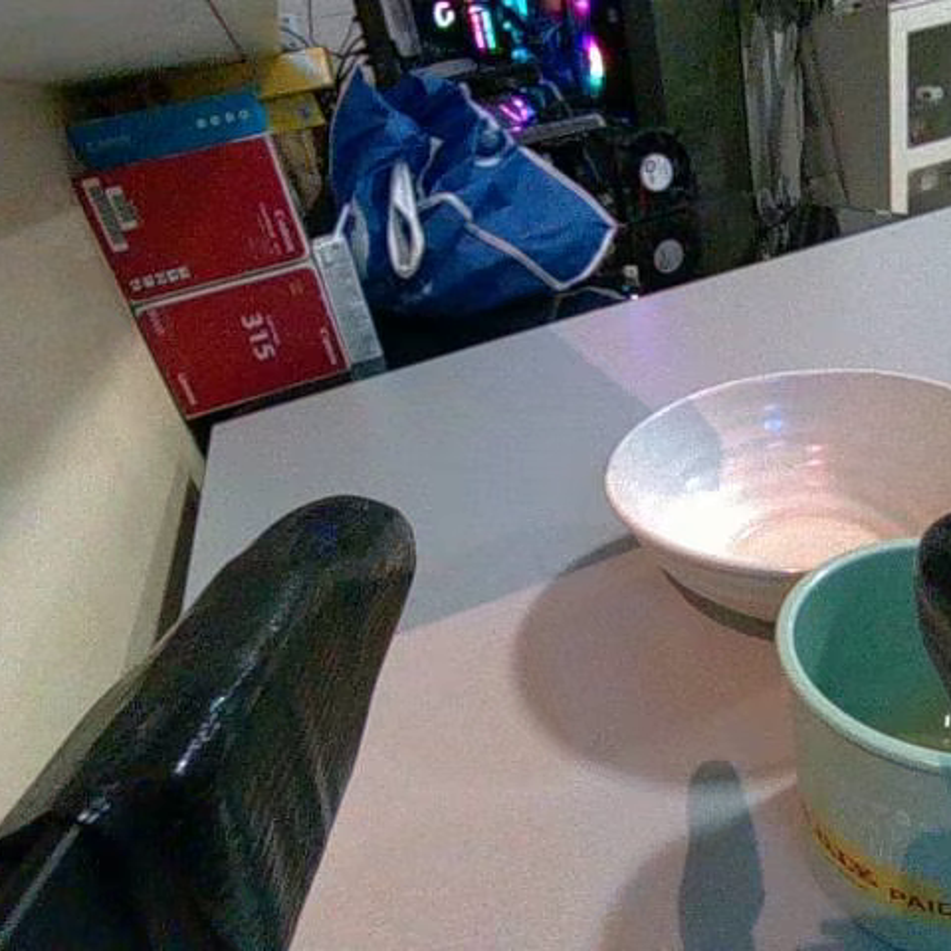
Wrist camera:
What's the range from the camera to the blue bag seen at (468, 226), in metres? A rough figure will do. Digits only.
0.77
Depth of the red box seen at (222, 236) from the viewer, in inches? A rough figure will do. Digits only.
26
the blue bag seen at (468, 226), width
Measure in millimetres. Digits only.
254
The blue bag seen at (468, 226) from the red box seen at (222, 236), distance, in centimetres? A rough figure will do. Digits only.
22
